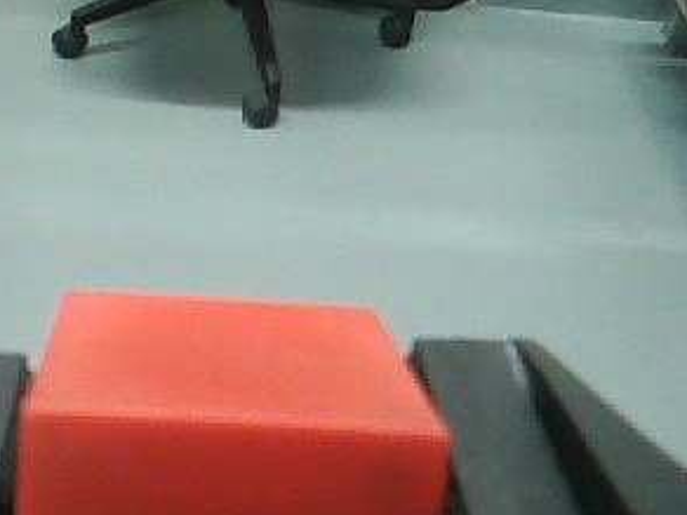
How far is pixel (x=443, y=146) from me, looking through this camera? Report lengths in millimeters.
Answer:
1832 mm
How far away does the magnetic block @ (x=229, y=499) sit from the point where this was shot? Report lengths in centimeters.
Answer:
9.1 cm
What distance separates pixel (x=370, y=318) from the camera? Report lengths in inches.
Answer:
4.6 in
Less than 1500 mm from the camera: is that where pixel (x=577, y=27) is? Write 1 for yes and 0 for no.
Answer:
0
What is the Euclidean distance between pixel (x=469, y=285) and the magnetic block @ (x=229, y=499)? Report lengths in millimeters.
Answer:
1527 mm
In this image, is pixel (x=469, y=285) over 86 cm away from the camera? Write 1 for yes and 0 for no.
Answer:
1
